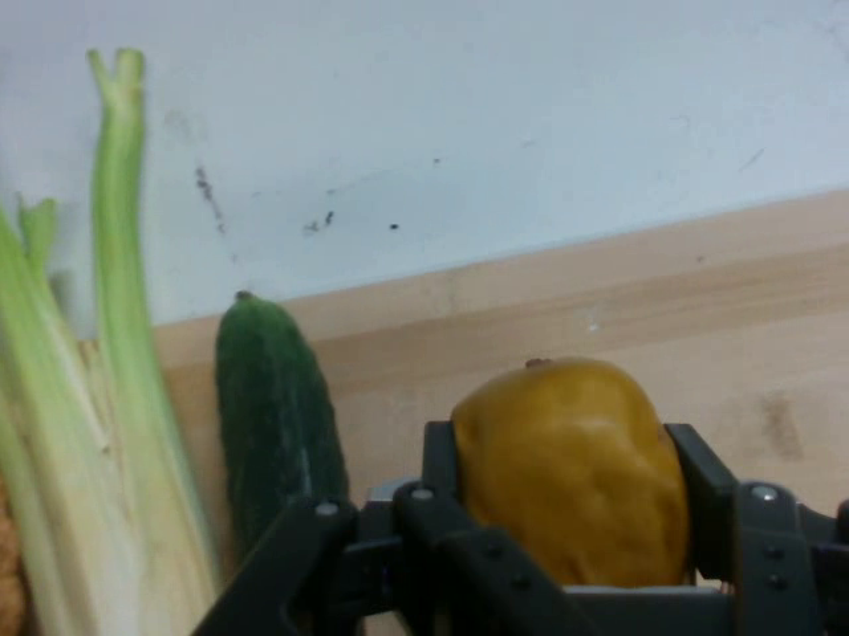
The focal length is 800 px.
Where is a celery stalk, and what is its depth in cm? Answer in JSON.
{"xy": [118, 396], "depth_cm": 29.3}
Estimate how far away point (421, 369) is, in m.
0.295
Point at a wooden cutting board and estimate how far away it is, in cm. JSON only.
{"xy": [717, 305], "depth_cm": 27.7}
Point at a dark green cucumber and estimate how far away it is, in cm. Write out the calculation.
Position in the image: (276, 410)
Edges: (219, 428), (334, 413)
Size in the image = √((334 − 219)² + (428 − 413)²) = 116 px
Physical size ≈ 4.0 cm
Distance from the camera = focal length × physical size / size in the image = 800 × 4.0 / 116 = 27.6 cm
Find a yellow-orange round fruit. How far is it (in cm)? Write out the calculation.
Position in the image: (575, 463)
Edges: (463, 487), (680, 466)
Size in the image = √((680 − 463)² + (487 − 466)²) = 218 px
Physical size ≈ 4.1 cm
Distance from the camera = focal length × physical size / size in the image = 800 × 4.1 / 218 = 15.0 cm
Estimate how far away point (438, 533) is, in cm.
11.9
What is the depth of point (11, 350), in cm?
30.1
